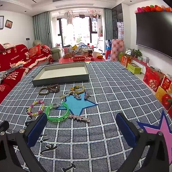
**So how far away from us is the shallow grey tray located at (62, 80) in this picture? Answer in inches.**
14.4 in

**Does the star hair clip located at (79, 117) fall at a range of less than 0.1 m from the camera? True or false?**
false

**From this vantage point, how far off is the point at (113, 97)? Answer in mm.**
286 mm

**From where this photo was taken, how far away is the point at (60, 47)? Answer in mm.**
2792 mm

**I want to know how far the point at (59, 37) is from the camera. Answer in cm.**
392.9 cm

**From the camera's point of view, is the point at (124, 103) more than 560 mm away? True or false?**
false

